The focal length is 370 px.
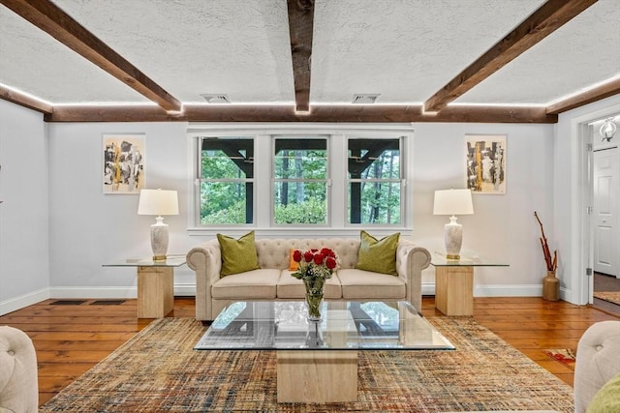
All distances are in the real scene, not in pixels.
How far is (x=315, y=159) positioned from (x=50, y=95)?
3146 millimetres

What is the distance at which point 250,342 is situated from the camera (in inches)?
85.4

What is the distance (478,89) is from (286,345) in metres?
3.44

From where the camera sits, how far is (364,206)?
4.91 metres

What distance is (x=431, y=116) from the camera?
4.68m

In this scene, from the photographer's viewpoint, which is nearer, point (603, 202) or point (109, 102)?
point (109, 102)

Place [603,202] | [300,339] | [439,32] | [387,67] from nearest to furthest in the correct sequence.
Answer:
1. [300,339]
2. [439,32]
3. [387,67]
4. [603,202]

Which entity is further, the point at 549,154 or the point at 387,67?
the point at 549,154

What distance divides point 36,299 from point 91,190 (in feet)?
4.74

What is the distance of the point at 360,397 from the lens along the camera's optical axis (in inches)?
91.2

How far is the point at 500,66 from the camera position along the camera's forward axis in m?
3.05

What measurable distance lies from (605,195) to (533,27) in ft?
17.4

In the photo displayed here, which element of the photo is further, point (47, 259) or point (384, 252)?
point (47, 259)

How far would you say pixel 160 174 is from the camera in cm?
476

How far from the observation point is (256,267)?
4129 millimetres

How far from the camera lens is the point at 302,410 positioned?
2.18 meters

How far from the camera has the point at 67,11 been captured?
94.5 inches

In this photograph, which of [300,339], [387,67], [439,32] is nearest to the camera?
[300,339]

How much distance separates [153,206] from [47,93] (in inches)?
68.4

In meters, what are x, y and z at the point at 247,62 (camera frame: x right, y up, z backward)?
(-0.54, 1.26, -3.26)

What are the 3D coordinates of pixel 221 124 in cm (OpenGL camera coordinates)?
(-112, 104, -474)

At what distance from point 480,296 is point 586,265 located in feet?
4.08

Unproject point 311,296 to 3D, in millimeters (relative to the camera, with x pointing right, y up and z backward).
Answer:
(10, -609, -2533)
